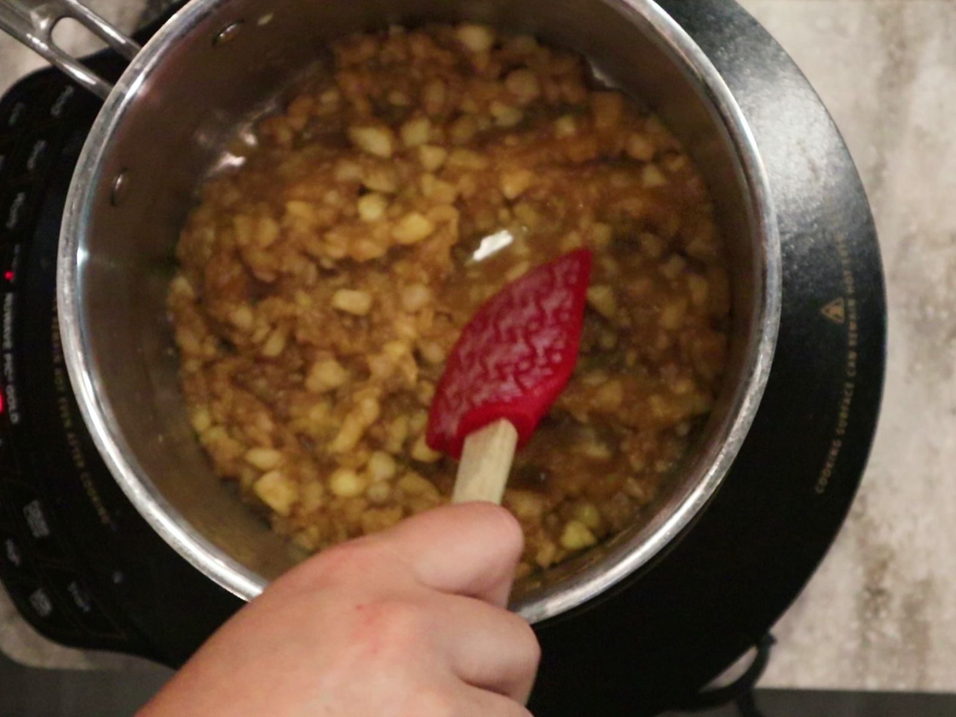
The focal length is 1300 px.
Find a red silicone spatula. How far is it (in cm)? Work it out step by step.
Location: (508, 374)
Edges: (452, 500), (573, 251)
Apparent size = √((573 - 452)² + (500 - 251)²) = 277 px
Real size ≈ 8.2 cm
Depth = focal length × real size / apparent size = 1300 × 8.2 / 277 = 38.5 cm
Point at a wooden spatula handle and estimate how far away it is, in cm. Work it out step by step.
Location: (486, 463)
Edges: (465, 502), (505, 420)
Apparent size = √((505 - 465)² + (502 - 420)²) = 91 px
Real size ≈ 2.6 cm
Depth = focal length × real size / apparent size = 1300 × 2.6 / 91 = 37.1 cm
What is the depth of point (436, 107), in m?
0.432
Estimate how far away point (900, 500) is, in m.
0.438
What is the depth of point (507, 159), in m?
0.420
